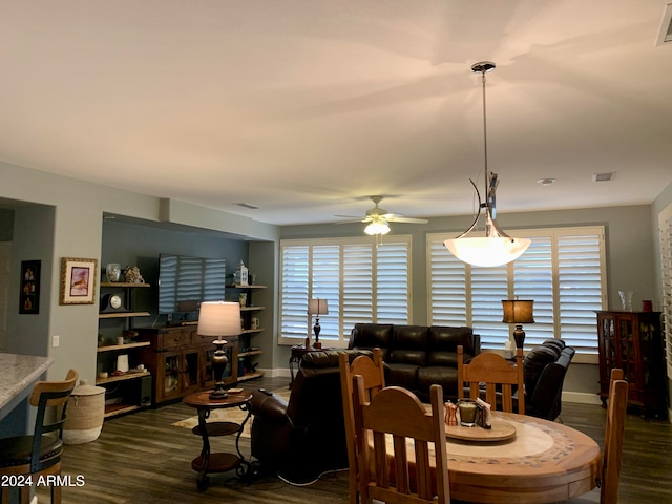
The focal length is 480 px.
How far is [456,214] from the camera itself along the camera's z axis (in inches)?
293

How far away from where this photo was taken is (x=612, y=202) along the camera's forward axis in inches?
250

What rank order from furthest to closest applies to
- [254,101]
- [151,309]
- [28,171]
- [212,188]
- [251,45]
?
[151,309]
[212,188]
[28,171]
[254,101]
[251,45]

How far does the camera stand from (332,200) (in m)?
6.20

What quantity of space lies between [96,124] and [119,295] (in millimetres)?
3339

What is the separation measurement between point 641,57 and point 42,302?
207 inches

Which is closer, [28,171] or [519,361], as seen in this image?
[519,361]

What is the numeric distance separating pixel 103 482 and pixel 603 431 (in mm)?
4999

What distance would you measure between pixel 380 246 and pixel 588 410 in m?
3.76

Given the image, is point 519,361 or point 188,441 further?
point 188,441

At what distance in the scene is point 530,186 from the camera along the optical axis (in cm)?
536

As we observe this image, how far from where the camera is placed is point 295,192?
5.70 m

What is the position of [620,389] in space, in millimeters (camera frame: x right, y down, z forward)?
(1218, 588, 2043)

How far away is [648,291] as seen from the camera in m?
6.40

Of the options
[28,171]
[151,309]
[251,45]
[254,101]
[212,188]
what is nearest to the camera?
[251,45]

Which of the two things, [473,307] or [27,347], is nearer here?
[27,347]

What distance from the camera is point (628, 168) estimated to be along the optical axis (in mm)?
4559

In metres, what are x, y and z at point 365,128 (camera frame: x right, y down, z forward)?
(0.22, -0.90, 3.48)

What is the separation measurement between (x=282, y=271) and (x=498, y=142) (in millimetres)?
5500

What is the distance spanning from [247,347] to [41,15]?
7139 mm

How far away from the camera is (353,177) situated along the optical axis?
500 cm

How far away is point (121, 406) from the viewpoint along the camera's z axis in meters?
5.82

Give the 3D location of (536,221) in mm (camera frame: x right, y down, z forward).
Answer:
(2955, -458, 7039)
